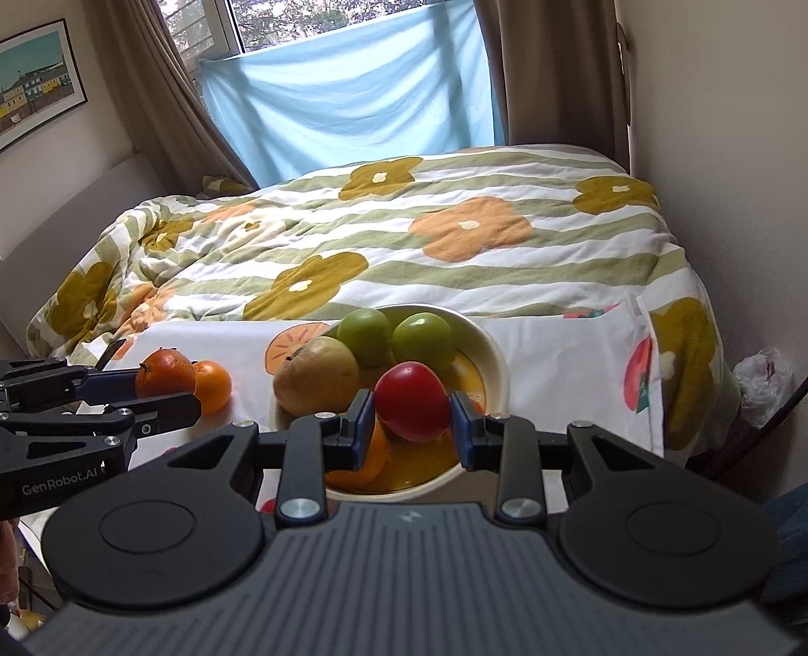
deeper of the pear and the red tomato at pixel (410, 397): pear
the red tomato at pixel (410, 397) real width (cm): 3.2
lens-to-cloth at pixel (164, 117) distance (cm): 137.4
